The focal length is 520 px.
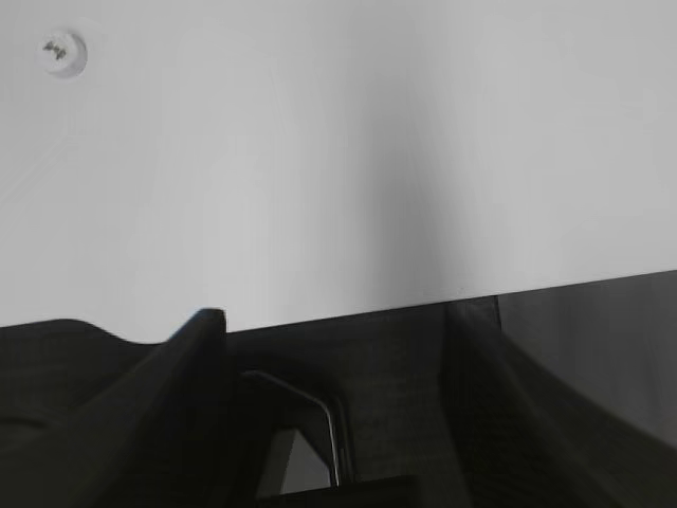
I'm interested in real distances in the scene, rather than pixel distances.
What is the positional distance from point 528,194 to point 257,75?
7.46 inches

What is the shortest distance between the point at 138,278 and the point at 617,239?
306 millimetres

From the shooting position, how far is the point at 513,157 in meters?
0.33

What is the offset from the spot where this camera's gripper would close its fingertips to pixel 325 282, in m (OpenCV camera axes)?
(-0.009, 0.005, 0.213)

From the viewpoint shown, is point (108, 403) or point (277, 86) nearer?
point (108, 403)

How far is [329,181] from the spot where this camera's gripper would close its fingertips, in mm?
222

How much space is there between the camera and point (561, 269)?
1.085 ft

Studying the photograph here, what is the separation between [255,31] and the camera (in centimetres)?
33.5

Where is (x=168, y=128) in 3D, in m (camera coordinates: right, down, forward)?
(-0.111, -0.069, 0.337)

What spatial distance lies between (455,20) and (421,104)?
0.06 m

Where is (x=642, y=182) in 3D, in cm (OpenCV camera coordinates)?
(19.0, -3.3, 33.0)

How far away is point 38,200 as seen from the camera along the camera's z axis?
33.8cm

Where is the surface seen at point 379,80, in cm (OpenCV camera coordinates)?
(2.5, -9.9, 33.4)

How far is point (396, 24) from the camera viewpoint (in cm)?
33.3

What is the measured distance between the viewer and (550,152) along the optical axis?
1.088 ft

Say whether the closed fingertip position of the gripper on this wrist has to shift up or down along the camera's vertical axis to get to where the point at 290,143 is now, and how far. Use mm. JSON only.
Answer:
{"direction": "up", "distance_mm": 85}

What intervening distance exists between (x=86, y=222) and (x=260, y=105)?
5.35 inches

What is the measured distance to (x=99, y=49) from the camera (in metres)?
0.34

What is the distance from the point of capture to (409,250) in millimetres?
334

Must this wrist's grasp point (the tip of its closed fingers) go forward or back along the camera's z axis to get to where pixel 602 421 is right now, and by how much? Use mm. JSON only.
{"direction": "back", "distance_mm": 47}

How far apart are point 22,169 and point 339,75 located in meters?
0.21

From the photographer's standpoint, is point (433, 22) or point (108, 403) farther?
point (433, 22)

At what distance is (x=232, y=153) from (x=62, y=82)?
11.8cm

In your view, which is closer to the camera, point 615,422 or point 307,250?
point 615,422

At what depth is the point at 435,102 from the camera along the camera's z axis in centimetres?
33.3
